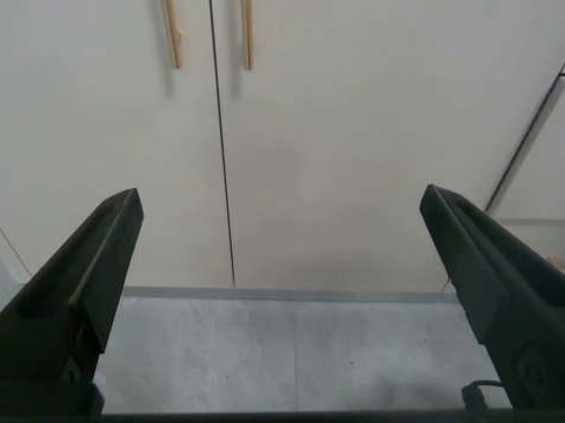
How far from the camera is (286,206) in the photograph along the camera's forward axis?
586mm

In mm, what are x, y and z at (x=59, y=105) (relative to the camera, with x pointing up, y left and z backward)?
(132, 277, -457)

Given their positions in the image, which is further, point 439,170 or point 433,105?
point 439,170

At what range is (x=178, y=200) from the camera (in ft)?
1.865

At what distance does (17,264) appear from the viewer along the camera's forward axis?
0.651 meters

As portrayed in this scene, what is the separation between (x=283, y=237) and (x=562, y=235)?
17.87 inches

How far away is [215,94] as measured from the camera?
460mm

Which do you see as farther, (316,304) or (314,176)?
(316,304)

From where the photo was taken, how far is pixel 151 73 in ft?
1.436

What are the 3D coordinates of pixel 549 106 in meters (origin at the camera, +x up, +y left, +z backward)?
(0.130, -0.327, -0.494)

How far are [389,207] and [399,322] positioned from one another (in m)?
0.315

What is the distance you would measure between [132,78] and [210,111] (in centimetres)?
9.8

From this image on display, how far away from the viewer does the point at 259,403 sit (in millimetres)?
664

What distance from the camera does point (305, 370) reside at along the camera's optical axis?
709mm

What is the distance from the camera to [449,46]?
438 millimetres

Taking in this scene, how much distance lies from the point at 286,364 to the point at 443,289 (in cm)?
32.6

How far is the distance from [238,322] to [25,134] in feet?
1.651

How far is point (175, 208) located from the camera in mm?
579

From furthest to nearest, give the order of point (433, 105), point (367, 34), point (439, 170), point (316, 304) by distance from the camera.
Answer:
point (316, 304)
point (439, 170)
point (433, 105)
point (367, 34)

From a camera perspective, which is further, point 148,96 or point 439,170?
point 439,170

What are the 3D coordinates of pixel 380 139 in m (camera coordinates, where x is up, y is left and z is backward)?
(0.095, -0.127, -0.516)

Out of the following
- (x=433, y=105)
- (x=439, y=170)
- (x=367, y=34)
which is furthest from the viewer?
(x=439, y=170)

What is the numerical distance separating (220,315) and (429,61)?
586 mm
